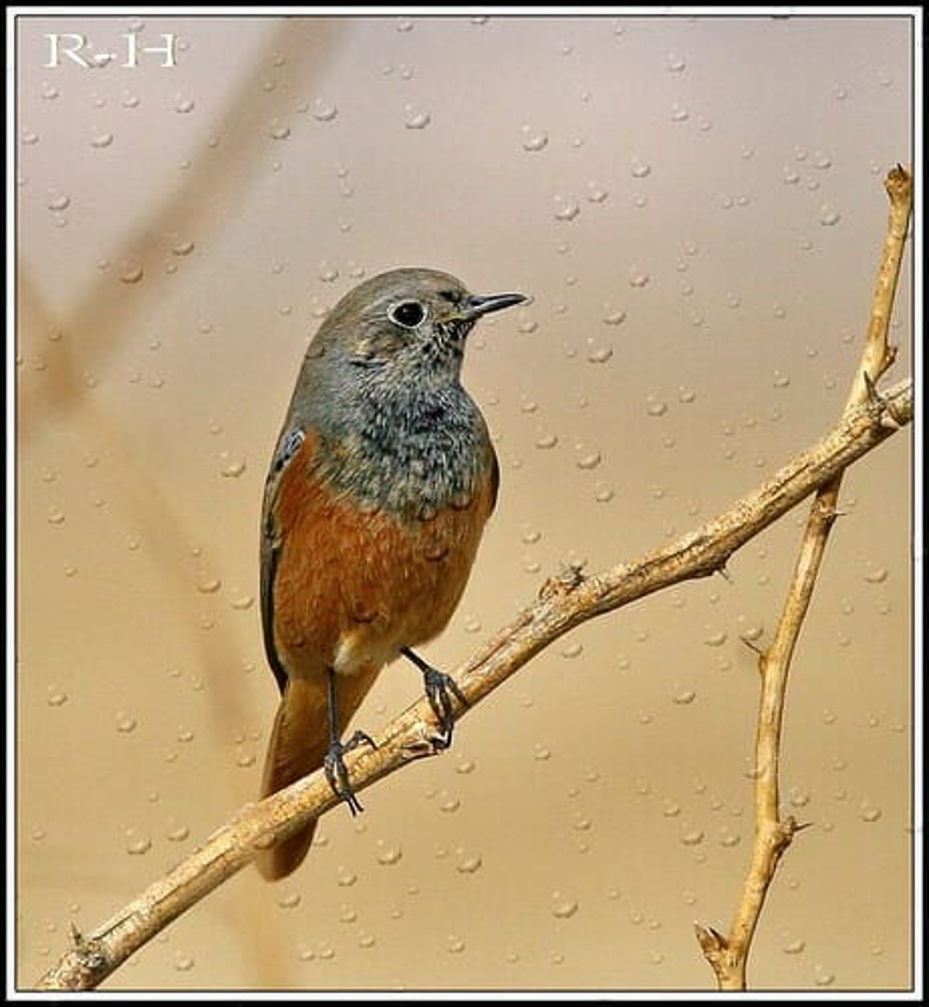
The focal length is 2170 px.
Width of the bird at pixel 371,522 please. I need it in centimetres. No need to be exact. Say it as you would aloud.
Five centimetres

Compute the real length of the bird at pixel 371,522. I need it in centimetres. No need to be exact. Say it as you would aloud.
Fourteen centimetres

